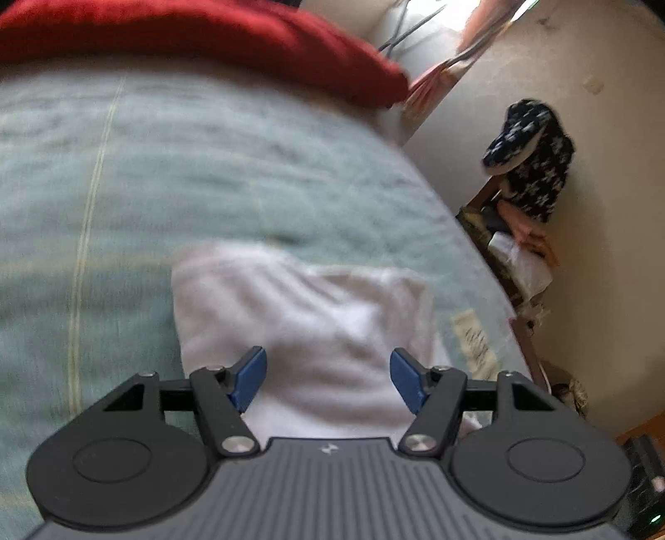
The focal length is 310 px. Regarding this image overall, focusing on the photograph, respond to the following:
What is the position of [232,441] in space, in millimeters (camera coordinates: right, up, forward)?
(-23, -38, 60)

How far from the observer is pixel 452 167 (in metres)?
1.510

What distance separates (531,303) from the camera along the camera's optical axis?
46.81 inches

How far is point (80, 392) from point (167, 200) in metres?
0.177

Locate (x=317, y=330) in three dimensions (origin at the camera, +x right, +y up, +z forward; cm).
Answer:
(-0.9, -3.6, 20.2)

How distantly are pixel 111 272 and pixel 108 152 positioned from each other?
14.9cm

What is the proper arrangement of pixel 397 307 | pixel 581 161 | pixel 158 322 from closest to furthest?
pixel 158 322
pixel 397 307
pixel 581 161

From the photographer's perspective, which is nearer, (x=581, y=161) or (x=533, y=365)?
(x=533, y=365)

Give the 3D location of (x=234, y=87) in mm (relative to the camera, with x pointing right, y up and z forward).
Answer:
(-166, 324, 435)

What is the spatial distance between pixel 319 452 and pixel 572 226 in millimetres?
1450

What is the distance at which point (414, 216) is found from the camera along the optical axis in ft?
1.579

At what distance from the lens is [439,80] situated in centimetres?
152.7

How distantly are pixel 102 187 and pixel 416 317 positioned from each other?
0.300 metres

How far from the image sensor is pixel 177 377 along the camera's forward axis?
161 mm

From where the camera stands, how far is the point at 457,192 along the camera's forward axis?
1.494 meters

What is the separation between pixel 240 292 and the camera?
0.179 meters

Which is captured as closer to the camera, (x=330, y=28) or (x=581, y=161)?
(x=330, y=28)

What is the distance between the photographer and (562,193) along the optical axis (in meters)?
1.036

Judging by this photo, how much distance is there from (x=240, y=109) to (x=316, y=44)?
33.5cm

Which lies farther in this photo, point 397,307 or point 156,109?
point 156,109

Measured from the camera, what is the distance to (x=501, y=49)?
1.154 metres

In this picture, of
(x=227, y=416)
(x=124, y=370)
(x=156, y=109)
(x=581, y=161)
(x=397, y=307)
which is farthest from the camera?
(x=581, y=161)

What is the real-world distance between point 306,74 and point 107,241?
58.8cm
